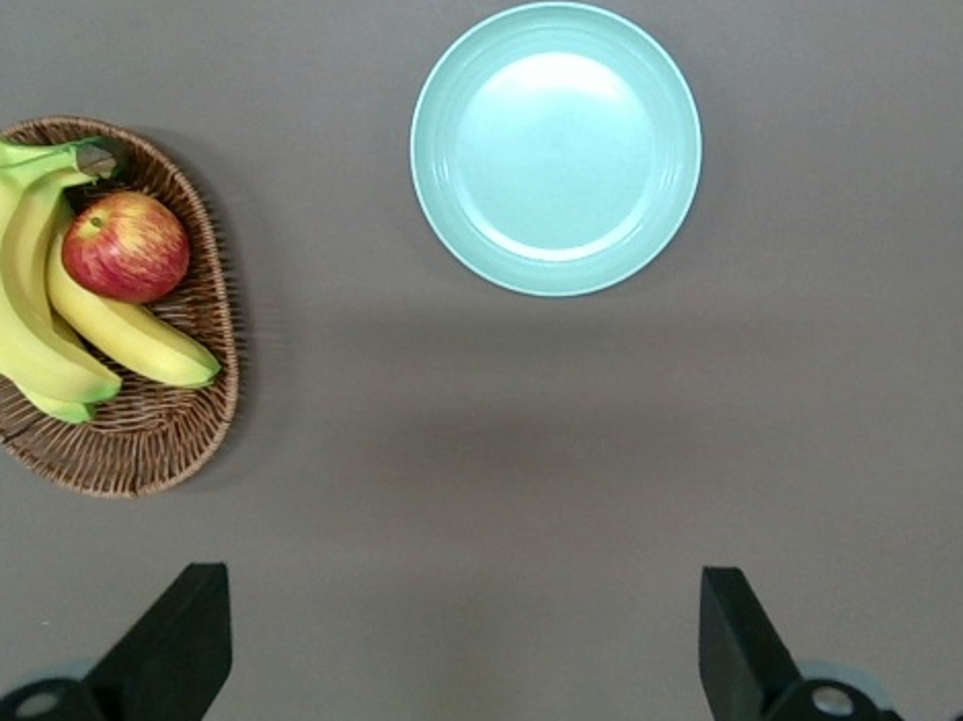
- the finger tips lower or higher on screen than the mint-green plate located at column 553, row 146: Lower.
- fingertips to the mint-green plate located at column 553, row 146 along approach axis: 40.4cm.
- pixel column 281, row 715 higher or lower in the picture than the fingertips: Lower.
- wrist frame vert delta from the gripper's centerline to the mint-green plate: 12.2cm up.
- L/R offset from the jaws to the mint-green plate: 3.4cm to the right.
